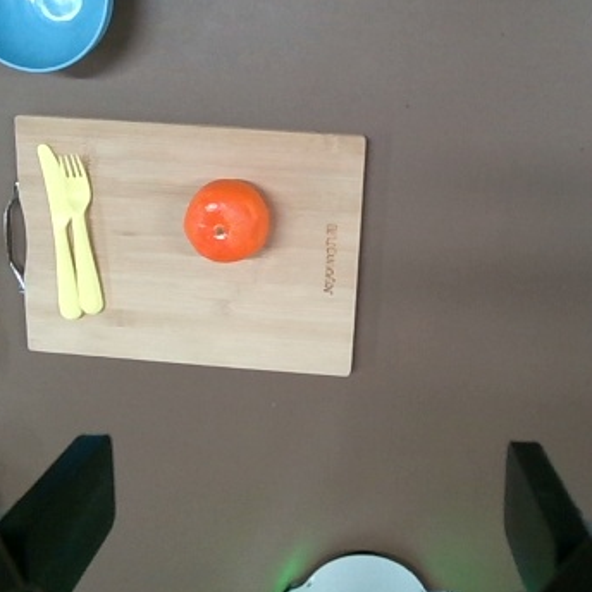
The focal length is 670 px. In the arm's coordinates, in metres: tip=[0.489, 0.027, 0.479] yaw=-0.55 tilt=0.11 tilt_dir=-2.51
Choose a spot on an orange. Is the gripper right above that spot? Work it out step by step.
Orange: at (228, 222)
Going straight down, the gripper lands at: (363, 195)
Offset right in the picture ≈ -0.116 m
Offset up in the picture ≈ -0.012 m
Picture right, in the arm's axes = (cos(yaw), sin(yaw)) = (cos(-0.55), sin(-0.55)) = (0.853, -0.523)
Picture up, in the arm's axes = (-sin(yaw), cos(yaw)) = (0.523, 0.853)
Move = offset right × picture right + offset up × picture up = -0.116 × (0.853, -0.523) + (-0.012) × (0.523, 0.853) = (-0.105, 0.050) m
Goal = tip + move = (0.489, 0.027) + (-0.105, 0.050) = (0.384, 0.077) m
Distance to move = √((-0.105)² + 0.050²) = 0.116 m
Lined up (within 0.02 m)? 0.116 ≥ 0.02, so no
